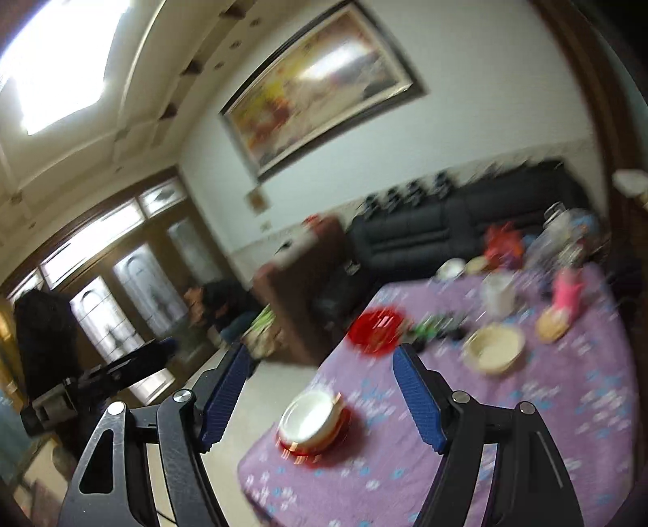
Query: Please identify which of the red bowl at pixel (376,328) and the surface at (222,129) is nearest the camera.
Result: red bowl at pixel (376,328)
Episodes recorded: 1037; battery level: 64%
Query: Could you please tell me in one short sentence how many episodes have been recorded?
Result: 1037 episodes have been recorded.
Query: Which has the larger distance to the camera, the white bowl at pixel (309,417) or the red plate at pixel (340,434)?
Result: white bowl
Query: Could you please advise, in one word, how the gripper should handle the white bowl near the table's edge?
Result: Gently
Query: Checking: how far is the red bowl at pixel (376,328) from the white mug at pixel (498,295)? [metres] Round it. Number only.
Result: 0.4
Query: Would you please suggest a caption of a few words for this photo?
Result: Grippers over a cluttered purple tablecloth
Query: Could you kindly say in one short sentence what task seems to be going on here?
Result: Robot grippers seem to be about to handle or sort the dishes on a table.
Query: Depth estimate for the cream bowl at pixel (493,348), please. [metres] Round it. Number only.
Result: 0.5
